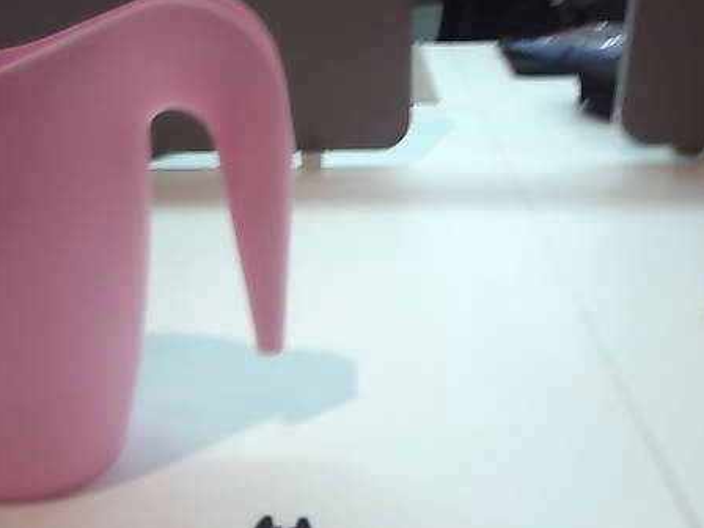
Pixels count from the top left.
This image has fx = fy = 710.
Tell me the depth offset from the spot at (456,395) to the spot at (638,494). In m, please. -0.067
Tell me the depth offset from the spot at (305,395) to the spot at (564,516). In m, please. -0.082
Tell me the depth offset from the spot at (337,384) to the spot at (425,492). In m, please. -0.076
